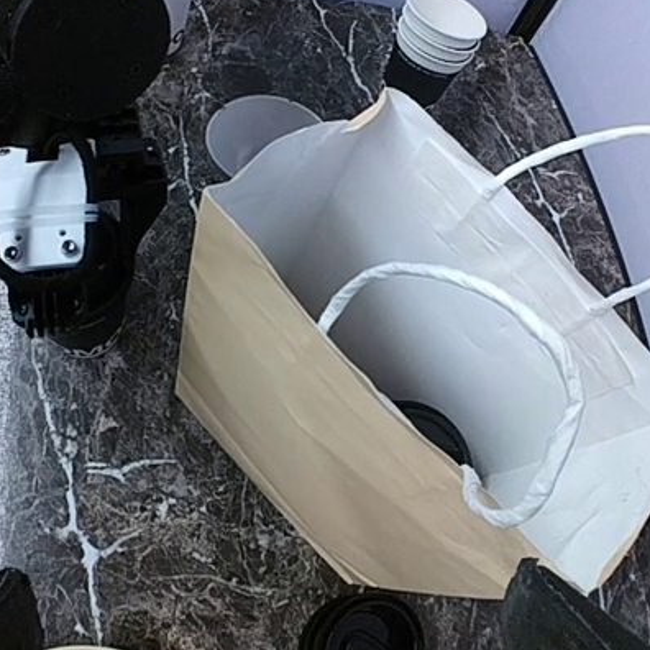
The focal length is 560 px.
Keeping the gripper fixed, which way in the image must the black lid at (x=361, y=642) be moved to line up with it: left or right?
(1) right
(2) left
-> 2
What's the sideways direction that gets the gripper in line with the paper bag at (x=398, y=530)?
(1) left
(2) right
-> 2
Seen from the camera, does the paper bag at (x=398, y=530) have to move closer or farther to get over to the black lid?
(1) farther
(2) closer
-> 1
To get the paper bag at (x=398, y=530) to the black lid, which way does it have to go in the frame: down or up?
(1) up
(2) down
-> 2
